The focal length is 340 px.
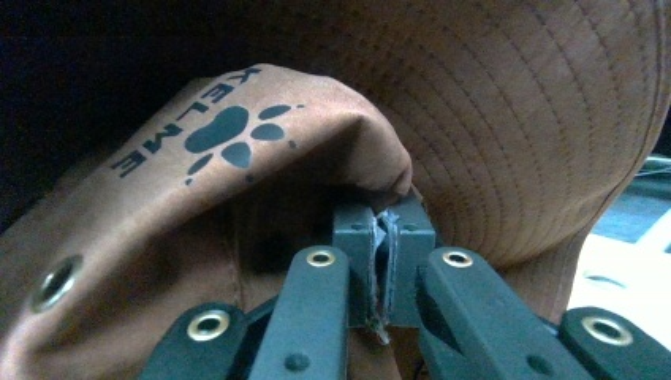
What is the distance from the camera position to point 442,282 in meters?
0.069

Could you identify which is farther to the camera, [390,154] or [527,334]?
[390,154]

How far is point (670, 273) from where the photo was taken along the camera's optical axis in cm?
40.4

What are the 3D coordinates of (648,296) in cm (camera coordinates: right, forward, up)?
(35.1, 38.2, -11.8)

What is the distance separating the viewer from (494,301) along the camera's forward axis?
0.062m

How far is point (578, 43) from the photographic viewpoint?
100 millimetres

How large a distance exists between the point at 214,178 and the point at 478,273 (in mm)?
59

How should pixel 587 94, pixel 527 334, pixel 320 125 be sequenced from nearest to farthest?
pixel 527 334 < pixel 320 125 < pixel 587 94

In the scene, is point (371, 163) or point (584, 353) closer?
point (584, 353)

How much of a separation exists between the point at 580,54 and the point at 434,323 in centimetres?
9.1

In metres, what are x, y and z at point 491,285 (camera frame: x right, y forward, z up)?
(0.031, 0.066, -0.018)

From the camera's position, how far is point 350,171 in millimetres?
95

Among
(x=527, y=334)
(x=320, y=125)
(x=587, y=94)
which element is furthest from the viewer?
(x=587, y=94)

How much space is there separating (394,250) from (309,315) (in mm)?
33

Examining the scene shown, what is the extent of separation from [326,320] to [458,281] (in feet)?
0.092

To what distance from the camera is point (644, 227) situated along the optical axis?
135.9 centimetres

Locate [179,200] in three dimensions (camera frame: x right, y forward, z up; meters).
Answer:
(-0.033, 0.074, -0.002)

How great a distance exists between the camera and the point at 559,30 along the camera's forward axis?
9.8 centimetres

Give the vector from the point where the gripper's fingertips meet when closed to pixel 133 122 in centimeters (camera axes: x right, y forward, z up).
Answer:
(-8.3, 1.4, 3.4)

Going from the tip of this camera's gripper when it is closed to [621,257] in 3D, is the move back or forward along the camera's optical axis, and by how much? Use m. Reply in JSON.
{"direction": "forward", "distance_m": 0.331}

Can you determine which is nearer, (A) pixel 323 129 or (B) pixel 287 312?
(B) pixel 287 312

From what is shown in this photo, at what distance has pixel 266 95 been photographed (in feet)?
0.286

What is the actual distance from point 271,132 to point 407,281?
5.0cm

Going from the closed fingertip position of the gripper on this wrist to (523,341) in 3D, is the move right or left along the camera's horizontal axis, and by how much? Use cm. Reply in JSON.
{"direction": "right", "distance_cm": 2.0}

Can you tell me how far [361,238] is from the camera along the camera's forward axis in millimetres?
85

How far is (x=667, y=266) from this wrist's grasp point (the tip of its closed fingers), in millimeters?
502
